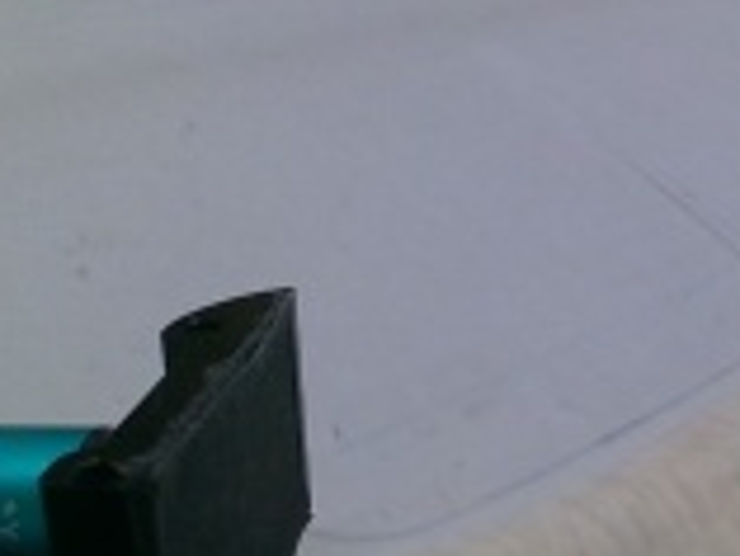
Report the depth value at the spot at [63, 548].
6.9 centimeters.
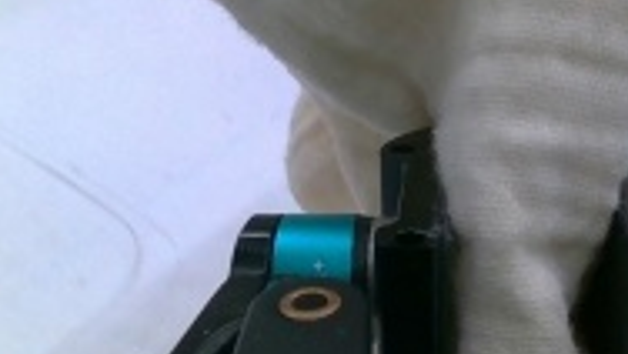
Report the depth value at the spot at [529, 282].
8.0 centimeters.
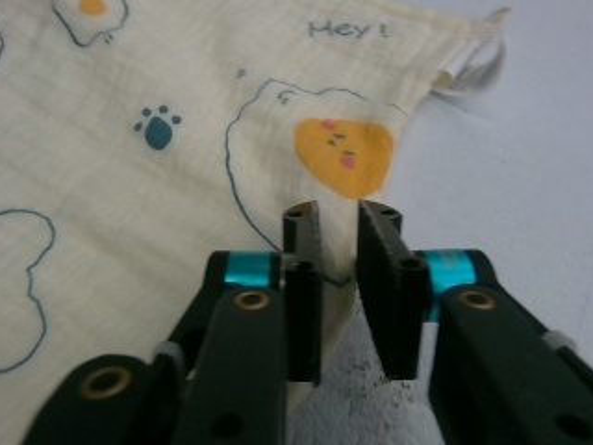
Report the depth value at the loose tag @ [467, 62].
16.4 centimeters.
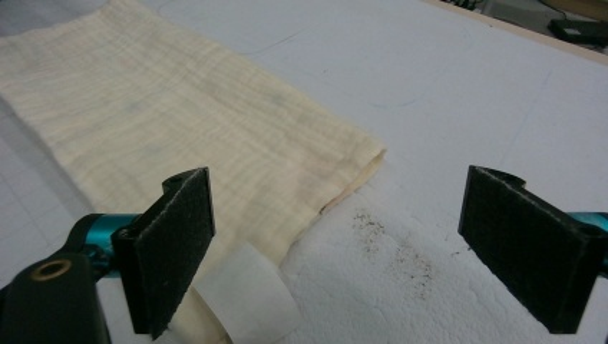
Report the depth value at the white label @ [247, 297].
14.0 centimeters.
